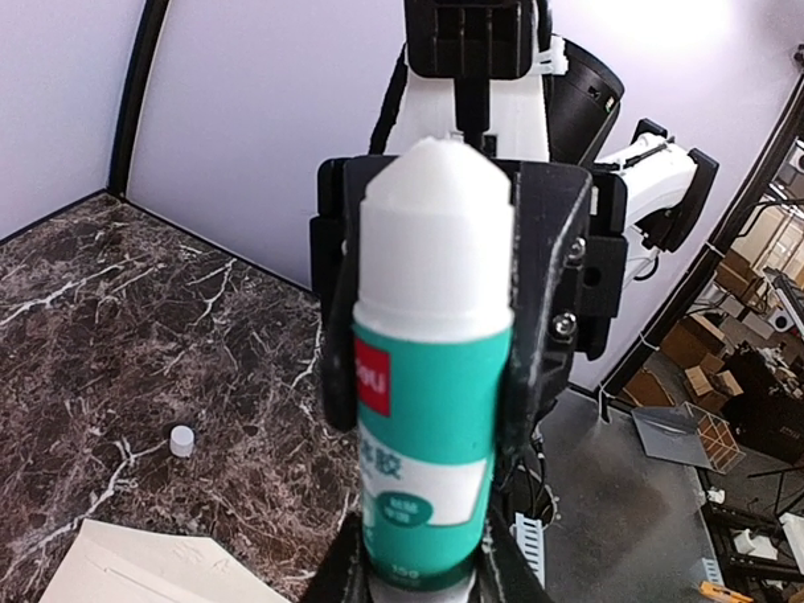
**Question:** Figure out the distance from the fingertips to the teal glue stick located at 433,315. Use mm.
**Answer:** 62 mm

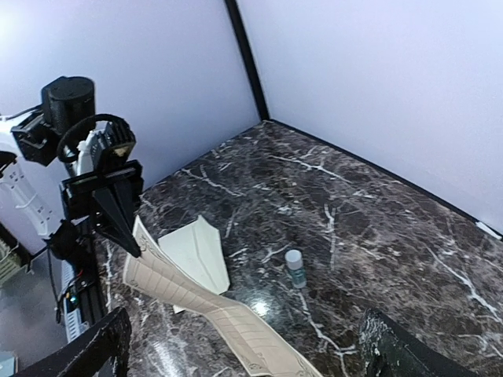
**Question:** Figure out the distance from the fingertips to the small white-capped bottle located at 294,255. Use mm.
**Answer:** 317 mm

